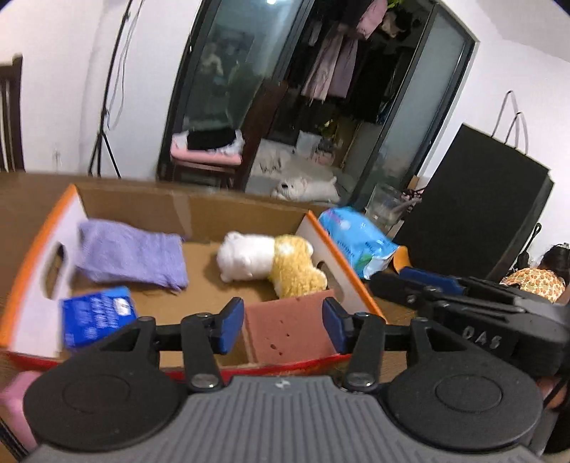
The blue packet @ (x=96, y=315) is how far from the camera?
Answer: Approximately 17.6 cm.
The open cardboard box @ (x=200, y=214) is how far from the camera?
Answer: Approximately 33.0 cm.
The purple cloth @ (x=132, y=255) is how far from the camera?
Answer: Approximately 24.9 cm.
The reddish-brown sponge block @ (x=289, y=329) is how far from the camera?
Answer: Approximately 20.7 cm.
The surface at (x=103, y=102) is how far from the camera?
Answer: Approximately 106.6 cm.
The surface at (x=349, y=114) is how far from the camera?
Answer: Approximately 305.2 cm.
